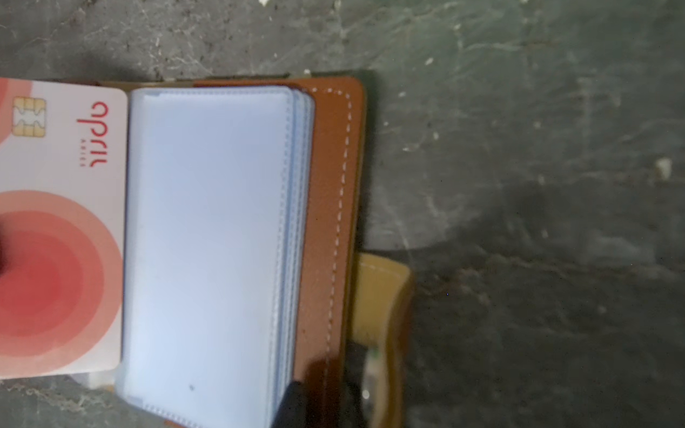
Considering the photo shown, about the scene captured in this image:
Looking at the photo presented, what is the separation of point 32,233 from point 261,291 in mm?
75

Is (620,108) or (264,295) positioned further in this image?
(264,295)

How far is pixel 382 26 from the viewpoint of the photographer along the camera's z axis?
0.302 ft

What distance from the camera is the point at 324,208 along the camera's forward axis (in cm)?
9.4

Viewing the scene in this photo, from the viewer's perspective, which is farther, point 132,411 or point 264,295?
point 132,411

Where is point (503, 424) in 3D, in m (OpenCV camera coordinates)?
(0.036, 0.044, 0.087)

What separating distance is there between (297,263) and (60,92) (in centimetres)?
9.0

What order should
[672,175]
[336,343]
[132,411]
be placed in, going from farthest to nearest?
[132,411], [336,343], [672,175]

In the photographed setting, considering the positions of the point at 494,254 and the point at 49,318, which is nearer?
the point at 494,254

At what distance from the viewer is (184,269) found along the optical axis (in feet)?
0.36

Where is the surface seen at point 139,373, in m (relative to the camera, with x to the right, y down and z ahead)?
(-0.068, 0.049, 0.119)

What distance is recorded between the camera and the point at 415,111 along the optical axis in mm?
90

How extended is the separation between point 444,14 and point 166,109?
3.29 inches

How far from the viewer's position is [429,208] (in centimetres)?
9.0

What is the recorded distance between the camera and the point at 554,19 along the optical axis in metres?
0.08

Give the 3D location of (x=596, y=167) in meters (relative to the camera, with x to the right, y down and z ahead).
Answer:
(0.052, -0.009, 0.078)

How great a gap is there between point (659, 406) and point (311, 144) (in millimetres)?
89

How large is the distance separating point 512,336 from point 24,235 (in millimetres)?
139

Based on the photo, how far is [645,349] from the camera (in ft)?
0.25

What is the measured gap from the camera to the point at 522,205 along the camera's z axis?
0.272ft

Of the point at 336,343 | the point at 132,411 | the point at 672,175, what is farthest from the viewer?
the point at 132,411

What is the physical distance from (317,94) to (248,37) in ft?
0.11

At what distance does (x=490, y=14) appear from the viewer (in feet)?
0.27
